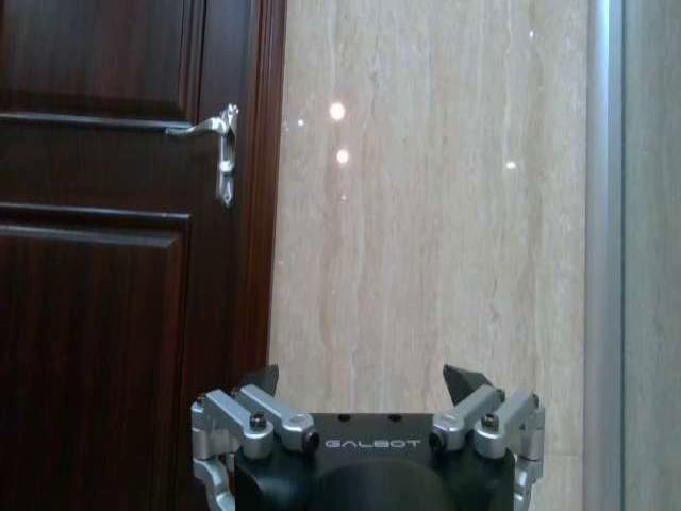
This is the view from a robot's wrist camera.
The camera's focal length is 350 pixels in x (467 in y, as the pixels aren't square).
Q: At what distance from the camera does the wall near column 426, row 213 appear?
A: 22.2 in
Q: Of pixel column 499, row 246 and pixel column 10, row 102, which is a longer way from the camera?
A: Pixel column 10, row 102
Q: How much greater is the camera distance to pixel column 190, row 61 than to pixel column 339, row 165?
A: 4.4 in
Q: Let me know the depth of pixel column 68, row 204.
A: 26.2 in
